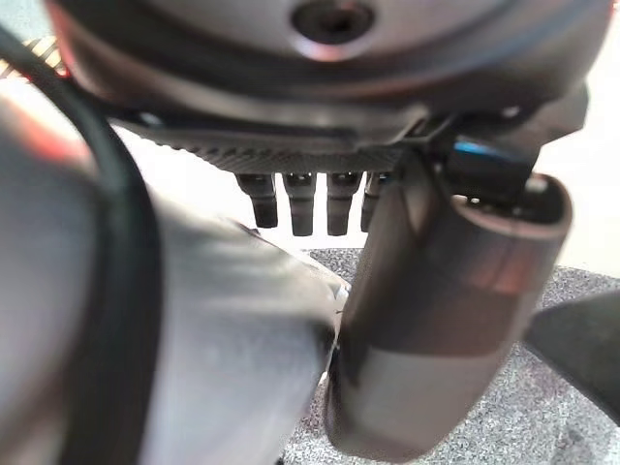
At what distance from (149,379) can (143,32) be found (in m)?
0.065

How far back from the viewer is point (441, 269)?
2.43 inches

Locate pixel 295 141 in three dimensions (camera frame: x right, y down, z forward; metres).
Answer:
(-0.006, -0.022, 0.063)

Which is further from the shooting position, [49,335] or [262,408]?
[262,408]

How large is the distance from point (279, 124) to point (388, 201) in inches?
1.24

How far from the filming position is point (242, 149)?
7.1 centimetres

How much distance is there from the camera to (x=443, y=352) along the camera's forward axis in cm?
7.1

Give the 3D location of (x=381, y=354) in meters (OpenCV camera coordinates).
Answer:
(0.014, 0.028, 0.076)

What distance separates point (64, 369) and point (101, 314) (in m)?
0.011

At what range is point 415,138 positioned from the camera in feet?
0.207

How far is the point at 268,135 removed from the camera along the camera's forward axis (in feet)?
0.199

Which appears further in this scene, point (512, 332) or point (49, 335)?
point (512, 332)

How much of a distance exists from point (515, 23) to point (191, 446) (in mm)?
104

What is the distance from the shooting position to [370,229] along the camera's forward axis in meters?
0.084

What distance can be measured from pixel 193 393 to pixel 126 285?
0.029 metres

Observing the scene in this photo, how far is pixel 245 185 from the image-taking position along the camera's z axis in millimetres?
124

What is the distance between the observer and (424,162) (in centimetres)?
6.1

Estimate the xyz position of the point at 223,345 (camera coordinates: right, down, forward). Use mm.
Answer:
(-27, 26, 77)

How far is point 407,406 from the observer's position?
83mm

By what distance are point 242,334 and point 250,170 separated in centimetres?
4.9
